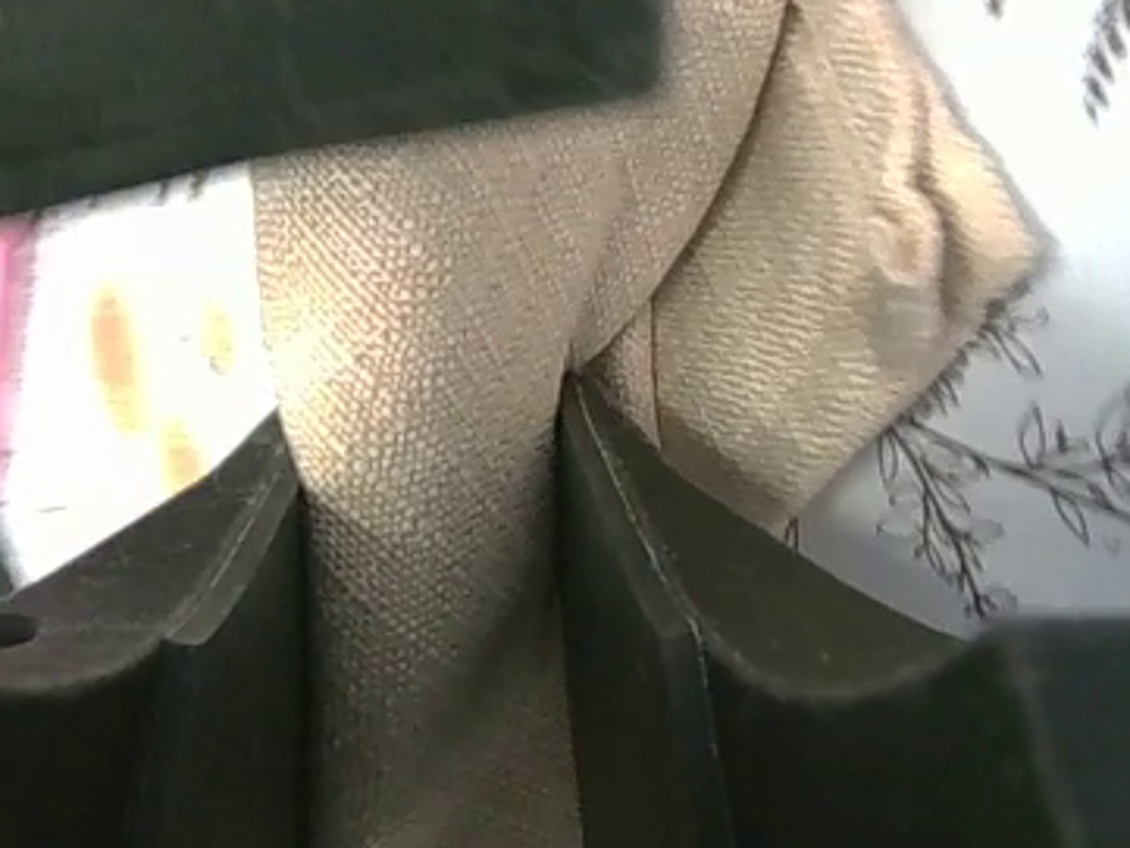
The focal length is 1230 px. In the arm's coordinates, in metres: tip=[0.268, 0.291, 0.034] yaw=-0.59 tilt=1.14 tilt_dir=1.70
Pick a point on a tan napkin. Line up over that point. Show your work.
Tan napkin: pixel (768, 245)
Where the gripper would land: (582, 381)
Error right in the image ~ 0.035 m
Error up in the image ~ 0.021 m
Image right, in the arm's axes = (cos(yaw), sin(yaw)) = (cos(-0.59), sin(-0.59)) = (0.831, -0.556)
Image up, in the arm's axes = (-sin(yaw), cos(yaw)) = (0.556, 0.831)
Move = error right * image right + error up * image up = 0.035 * (0.831, -0.556) + 0.021 * (0.556, 0.831) = (0.041, -0.002) m
Target = tip + move = (0.268, 0.291) + (0.041, -0.002) = (0.309, 0.289) m
Distance to move = sqrt(0.041**2 + (-0.002)**2) = 0.041 m
Lined up before the move (within 0.02 m)? 0.041 >= 0.02, so no
